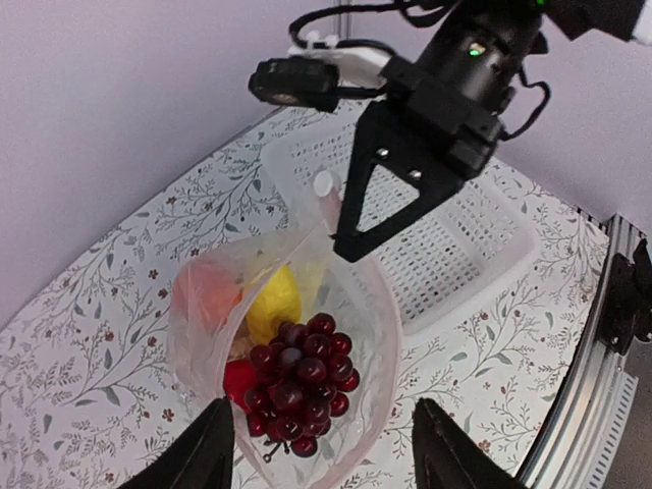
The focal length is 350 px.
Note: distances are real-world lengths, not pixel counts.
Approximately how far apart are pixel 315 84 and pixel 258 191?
1.323 ft

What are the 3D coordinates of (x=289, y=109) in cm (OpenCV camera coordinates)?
(-7.1, -28.0, 70.7)

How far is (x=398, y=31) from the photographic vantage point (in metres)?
0.644

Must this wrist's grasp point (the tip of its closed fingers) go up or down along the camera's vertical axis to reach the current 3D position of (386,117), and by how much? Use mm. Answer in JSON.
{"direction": "up", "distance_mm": 117}

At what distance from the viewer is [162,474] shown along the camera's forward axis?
0.055m

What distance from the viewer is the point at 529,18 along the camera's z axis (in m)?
0.153

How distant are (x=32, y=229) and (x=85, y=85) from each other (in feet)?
0.777

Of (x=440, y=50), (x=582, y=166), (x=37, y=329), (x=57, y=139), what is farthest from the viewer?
(x=582, y=166)

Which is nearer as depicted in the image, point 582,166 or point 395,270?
point 395,270

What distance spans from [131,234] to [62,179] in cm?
15.2

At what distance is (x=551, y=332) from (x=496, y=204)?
8.28 inches

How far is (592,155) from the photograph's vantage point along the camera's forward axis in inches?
20.69

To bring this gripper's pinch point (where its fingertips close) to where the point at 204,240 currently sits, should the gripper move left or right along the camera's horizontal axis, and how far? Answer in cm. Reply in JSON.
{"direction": "left", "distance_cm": 18.4}

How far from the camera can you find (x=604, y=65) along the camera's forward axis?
1.320 ft

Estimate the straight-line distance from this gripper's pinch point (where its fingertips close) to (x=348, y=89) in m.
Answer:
0.171

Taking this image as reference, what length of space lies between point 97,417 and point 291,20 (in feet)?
2.513

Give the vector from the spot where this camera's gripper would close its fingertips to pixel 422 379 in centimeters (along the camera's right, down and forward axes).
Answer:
(12.4, 12.3, 30.7)

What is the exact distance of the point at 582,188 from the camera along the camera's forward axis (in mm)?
584

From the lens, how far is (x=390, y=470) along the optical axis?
33.8cm

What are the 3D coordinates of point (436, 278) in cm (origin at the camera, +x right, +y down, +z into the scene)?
(16.3, 5.5, 47.8)

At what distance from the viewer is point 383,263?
493 mm

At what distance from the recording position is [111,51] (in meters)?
0.379

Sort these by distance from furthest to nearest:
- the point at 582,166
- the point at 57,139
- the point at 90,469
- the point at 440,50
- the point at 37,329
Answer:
the point at 582,166 → the point at 37,329 → the point at 57,139 → the point at 90,469 → the point at 440,50

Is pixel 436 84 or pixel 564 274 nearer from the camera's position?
pixel 436 84

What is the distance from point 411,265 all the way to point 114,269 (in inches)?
18.15

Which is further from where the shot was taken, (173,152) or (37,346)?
(173,152)

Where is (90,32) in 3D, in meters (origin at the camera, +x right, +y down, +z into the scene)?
(-0.312, -0.279, 0.336)
